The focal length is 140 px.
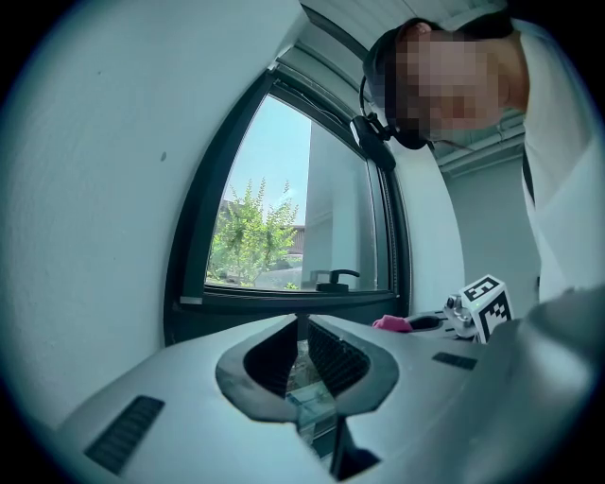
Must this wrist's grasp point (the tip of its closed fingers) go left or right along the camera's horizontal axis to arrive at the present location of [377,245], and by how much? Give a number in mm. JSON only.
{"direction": "right", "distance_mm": 357}

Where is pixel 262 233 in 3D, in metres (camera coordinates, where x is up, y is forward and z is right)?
(0.026, 0.360, -0.099)

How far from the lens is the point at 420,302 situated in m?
0.46

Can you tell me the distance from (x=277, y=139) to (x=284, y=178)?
154 mm

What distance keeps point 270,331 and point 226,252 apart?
26.6 cm

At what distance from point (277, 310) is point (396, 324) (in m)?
0.20

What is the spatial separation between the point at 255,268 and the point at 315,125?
687mm

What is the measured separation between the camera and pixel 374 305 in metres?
0.42

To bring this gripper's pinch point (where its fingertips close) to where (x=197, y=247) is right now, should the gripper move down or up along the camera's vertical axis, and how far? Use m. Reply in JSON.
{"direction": "up", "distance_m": 0.049}

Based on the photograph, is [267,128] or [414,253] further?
[414,253]

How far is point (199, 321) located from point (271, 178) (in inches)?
15.23

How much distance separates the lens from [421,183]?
0.53m

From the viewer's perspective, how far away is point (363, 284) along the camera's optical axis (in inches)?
25.50

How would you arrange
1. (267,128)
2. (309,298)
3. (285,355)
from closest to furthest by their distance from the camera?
(285,355) → (309,298) → (267,128)

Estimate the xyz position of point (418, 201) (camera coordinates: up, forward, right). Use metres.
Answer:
(0.200, 0.541, 0.556)

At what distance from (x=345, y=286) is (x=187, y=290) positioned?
383 millimetres

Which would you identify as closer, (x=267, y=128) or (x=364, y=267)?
(x=267, y=128)

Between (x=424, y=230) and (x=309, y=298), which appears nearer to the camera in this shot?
(x=309, y=298)

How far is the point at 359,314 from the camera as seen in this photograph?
377mm

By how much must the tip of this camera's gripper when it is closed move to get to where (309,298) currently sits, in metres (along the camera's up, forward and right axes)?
(-0.062, 0.181, 0.012)

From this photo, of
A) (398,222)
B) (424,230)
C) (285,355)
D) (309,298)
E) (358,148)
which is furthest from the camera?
(358,148)

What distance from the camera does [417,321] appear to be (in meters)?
0.18

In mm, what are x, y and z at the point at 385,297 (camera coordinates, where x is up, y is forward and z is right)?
(-198, 462, 314)

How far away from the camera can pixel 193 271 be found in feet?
0.57

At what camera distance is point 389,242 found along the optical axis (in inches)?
22.72

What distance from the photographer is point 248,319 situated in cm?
21.6

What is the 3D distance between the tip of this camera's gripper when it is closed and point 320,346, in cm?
3.1
